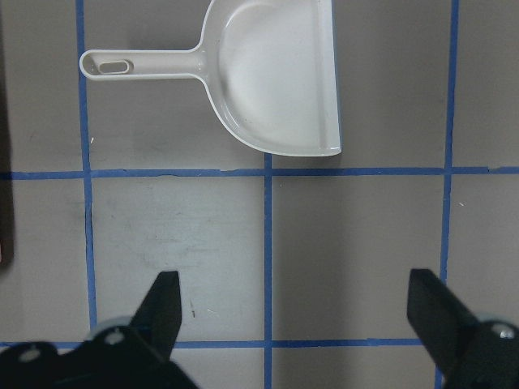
### How long is the handle at (x=100, y=65) physically? (in cm)
13.7

### I'd like to know the width of the handle at (x=100, y=65). (in cm)
3.1

### Where along the depth axis is the handle at (x=100, y=65), counting from the camera? (in cm)
42.5

